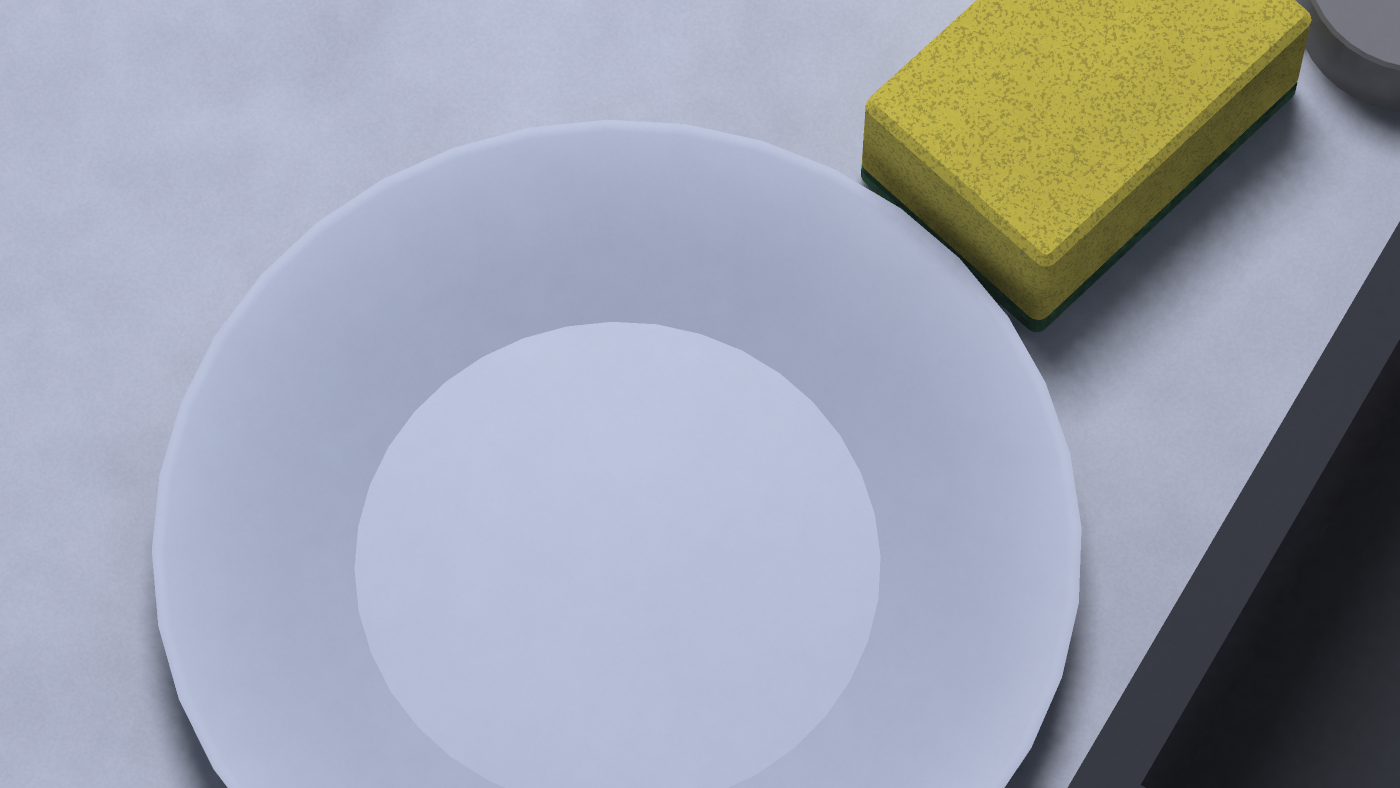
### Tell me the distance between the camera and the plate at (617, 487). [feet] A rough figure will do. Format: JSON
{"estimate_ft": 4}

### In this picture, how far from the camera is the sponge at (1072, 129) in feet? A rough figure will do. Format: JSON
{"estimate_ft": 4}

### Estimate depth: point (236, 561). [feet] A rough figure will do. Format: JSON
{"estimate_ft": 4}

